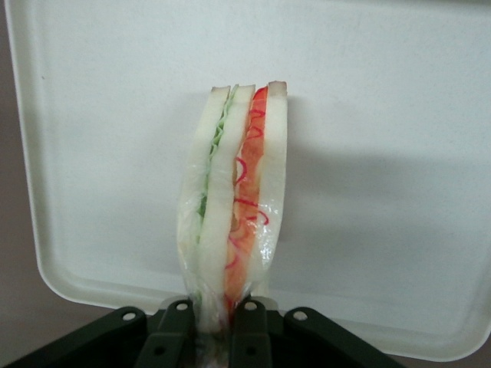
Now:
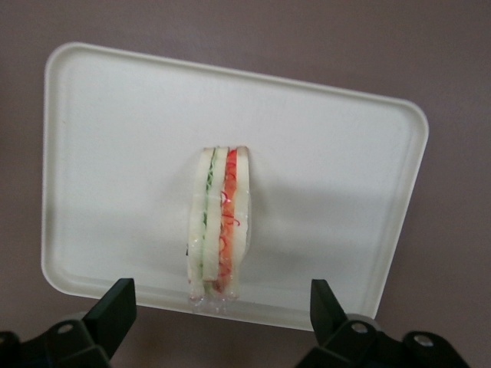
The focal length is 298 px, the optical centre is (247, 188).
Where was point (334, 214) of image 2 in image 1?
[430, 194]
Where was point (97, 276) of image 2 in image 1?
[107, 279]
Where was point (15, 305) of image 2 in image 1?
[18, 311]
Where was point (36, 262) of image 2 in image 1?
[34, 262]
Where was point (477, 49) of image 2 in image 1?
out of view
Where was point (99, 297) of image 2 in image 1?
[111, 305]
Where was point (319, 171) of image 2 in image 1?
[409, 130]
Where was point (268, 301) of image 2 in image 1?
[328, 313]
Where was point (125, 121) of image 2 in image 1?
[123, 70]
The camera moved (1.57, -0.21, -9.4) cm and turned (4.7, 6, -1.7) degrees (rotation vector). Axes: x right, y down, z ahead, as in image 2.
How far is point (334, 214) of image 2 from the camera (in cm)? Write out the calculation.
Match in image 1: (430, 194)
Lens distortion: small
With the camera's turn undone = (430, 194) rotated by (-4.7, -6, 1.7) degrees = (390, 222)
Shift in x = 390 - 334 = 56 px
Pixels from centre = 390 - 247 = 143 px
Depth = (focal length * move right - pixels from centre * move ahead) / shift = (298 * 1.57 - 143 * (-9.4)) / 56 = (467.86 - (-1344.2)) / 56 = 1812.06 / 56 = 32.4 cm
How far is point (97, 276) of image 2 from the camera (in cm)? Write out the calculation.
Match in image 1: (107, 279)
Lens distortion: small
With the camera's turn undone = (107, 279) rotated by (-4.7, -6, 1.7) degrees = (58, 308)
Shift in x = 58 - 97 = -39 px
Pixels from centre = 58 - 247 = -189 px
Depth = (focal length * move right - pixels from centre * move ahead) / shift = (298 * 1.57 - (-189) * (-9.4)) / (-39) = (467.86 - 1776.6) / (-39) = -1308.74 / (-39) = 33.6 cm
